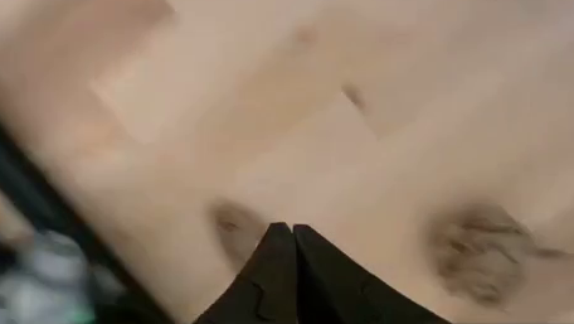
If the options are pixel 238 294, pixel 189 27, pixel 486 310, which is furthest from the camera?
pixel 486 310

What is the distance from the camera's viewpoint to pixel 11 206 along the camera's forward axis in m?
0.229

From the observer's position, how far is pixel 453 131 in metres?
0.242

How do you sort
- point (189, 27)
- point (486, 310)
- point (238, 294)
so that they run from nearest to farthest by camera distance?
point (238, 294)
point (189, 27)
point (486, 310)

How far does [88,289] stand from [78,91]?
0.116m

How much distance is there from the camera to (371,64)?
23.2 centimetres

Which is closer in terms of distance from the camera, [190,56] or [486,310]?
[190,56]

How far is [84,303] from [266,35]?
0.185 m

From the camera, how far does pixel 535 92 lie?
0.239 meters

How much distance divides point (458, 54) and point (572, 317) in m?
0.186

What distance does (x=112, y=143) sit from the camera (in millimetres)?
236

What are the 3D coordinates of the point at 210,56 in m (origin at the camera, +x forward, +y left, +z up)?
(0.227, 0.043, 0.059)

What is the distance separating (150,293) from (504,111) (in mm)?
241

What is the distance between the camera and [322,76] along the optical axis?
0.762 feet

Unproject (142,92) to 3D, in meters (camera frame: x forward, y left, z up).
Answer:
(0.230, 0.083, 0.040)

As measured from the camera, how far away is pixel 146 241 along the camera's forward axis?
0.251 meters

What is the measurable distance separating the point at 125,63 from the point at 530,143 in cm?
23.7

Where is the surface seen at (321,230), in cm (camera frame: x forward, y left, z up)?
(25.3, -2.1, -4.2)

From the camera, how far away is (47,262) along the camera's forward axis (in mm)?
231

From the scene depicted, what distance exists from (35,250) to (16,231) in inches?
0.65

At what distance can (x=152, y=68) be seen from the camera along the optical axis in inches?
8.97

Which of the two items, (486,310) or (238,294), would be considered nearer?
(238,294)

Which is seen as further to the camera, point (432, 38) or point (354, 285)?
point (432, 38)
